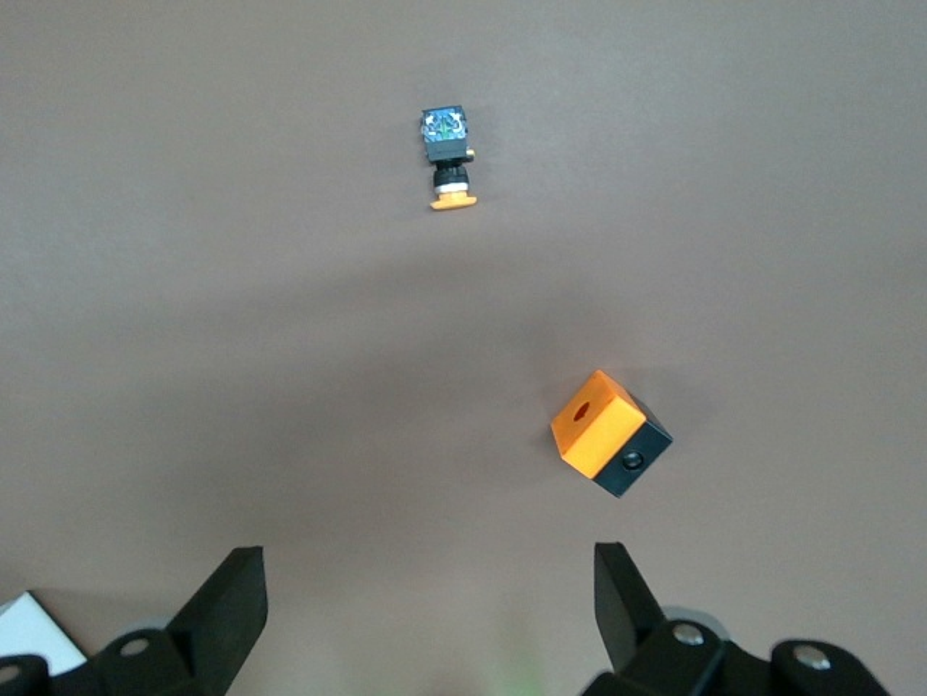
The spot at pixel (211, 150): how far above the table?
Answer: Its height is 0 mm.
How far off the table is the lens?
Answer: It's 503 mm up.
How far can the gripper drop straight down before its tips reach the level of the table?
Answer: I'd estimate 363 mm.
